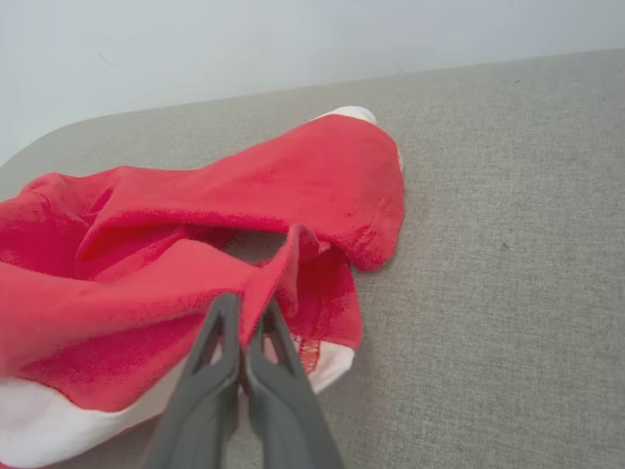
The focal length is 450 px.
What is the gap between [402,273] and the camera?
21.5 cm

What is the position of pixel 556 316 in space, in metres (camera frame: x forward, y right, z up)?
(0.181, 0.095, -0.032)

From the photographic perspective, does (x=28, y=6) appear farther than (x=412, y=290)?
Yes

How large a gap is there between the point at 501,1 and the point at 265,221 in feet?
1.366

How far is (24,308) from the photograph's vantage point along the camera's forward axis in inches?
5.94

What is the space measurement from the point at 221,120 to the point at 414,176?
199 millimetres

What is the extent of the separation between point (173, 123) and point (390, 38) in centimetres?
27.5

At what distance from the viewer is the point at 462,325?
0.614 feet

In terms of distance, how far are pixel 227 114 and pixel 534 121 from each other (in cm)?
24.0

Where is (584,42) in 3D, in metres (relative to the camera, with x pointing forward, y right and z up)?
(0.486, 0.263, 0.185)

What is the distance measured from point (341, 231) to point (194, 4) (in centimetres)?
51.2

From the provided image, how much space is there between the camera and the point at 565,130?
0.269 m

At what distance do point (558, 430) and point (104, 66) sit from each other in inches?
29.96

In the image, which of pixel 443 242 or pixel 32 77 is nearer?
pixel 443 242

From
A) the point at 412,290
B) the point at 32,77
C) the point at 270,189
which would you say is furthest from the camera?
the point at 32,77

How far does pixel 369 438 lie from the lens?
0.531 ft

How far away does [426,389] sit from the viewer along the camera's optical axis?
170 mm

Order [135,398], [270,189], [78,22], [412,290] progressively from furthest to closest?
[78,22] → [270,189] → [412,290] → [135,398]

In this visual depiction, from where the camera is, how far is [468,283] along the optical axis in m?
0.202

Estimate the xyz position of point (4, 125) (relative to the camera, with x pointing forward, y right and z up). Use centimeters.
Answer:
(87.5, -63.5, 22.8)

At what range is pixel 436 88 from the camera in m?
0.353

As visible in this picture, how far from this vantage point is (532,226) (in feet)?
0.716

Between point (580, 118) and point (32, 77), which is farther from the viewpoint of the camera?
point (32, 77)
